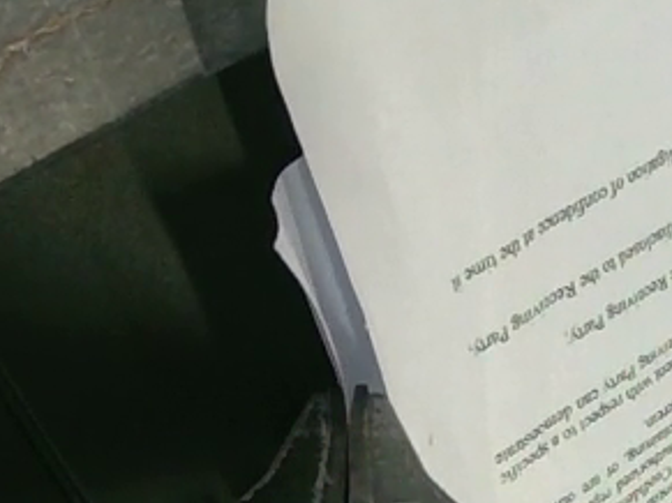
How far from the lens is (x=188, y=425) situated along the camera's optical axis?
141 millimetres

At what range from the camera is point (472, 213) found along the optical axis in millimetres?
160

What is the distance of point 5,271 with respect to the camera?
0.407ft

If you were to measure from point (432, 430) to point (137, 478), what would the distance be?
51 mm

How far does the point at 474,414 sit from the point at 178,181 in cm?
6.8

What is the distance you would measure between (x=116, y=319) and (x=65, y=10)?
0.040m

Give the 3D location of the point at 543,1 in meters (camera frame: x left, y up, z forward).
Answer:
(-0.033, 0.040, 0.160)

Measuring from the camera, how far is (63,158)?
0.125 metres

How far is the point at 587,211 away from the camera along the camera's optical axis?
0.173 metres

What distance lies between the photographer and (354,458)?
4.51 inches

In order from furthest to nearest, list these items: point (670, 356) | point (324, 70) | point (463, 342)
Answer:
point (670, 356) → point (463, 342) → point (324, 70)

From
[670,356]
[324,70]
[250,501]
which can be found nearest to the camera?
[250,501]

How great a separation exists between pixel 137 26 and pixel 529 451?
101 millimetres

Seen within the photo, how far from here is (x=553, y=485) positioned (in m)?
0.183

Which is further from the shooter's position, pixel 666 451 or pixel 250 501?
pixel 666 451

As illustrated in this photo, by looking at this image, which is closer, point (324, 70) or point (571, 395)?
point (324, 70)

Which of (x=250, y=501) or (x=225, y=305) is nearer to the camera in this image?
(x=250, y=501)

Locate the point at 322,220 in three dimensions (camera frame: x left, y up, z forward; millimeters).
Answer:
(2, 4, 145)

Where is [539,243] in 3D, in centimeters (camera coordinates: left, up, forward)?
(-3.4, 0.1, 16.9)

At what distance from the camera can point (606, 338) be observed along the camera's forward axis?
0.598 feet

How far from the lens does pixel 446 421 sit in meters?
0.166
